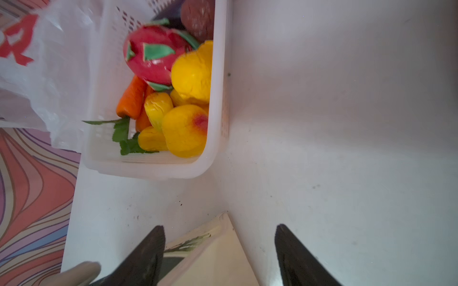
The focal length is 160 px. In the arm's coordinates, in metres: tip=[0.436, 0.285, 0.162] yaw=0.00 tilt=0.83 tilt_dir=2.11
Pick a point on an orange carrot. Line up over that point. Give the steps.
Orange carrot: at (129, 105)
Spot straight below the gripper: (270, 202)
Gap right in the image ≈ -0.226 m
Gap up in the image ≈ 0.156 m
Image right, in the arm's axes = (cos(yaw), sin(yaw)) = (cos(0.00), sin(0.00)) = (1.000, 0.000)
Image up, in the arm's axes = (-sin(yaw), cos(yaw)) = (0.000, 1.000)
Move = gap right · image right + gap up · image up = -0.226 · (1.000, 0.000) + 0.156 · (0.000, 1.000) = (-0.226, 0.156) m
New position = tip + move = (0.436, 0.285) + (-0.226, 0.156) = (0.210, 0.441) m
Length of the move = √((-0.226)² + 0.156²) = 0.275 m
Lined up before moving (within 0.02 m)? 0.275 ≥ 0.02, so no
